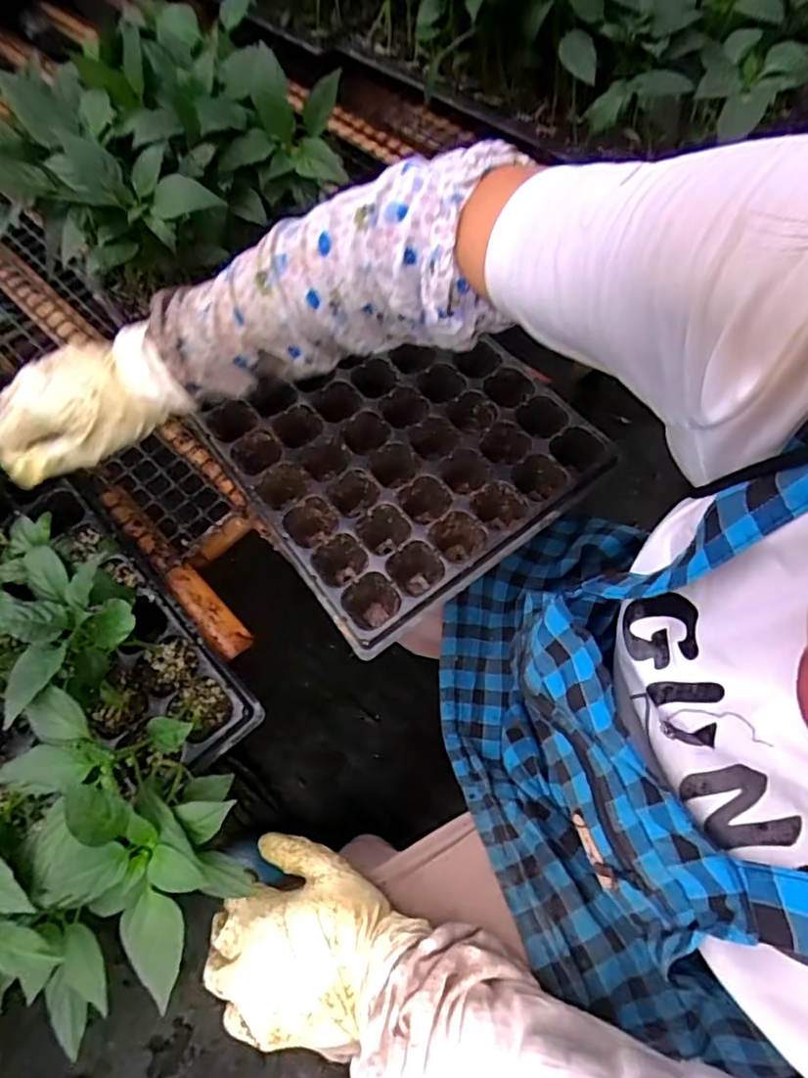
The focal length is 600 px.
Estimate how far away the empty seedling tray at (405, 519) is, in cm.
53.5
